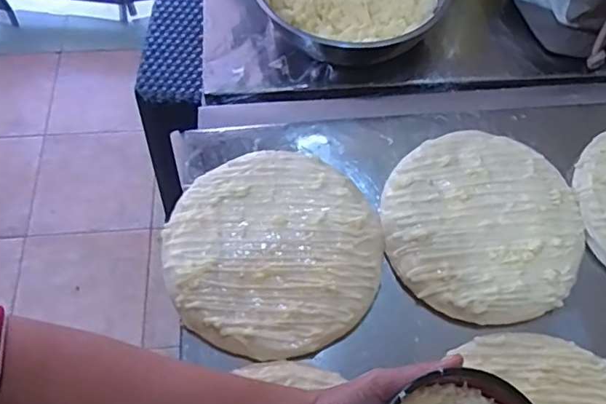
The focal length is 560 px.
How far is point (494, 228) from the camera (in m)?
0.553
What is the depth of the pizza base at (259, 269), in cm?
54.0
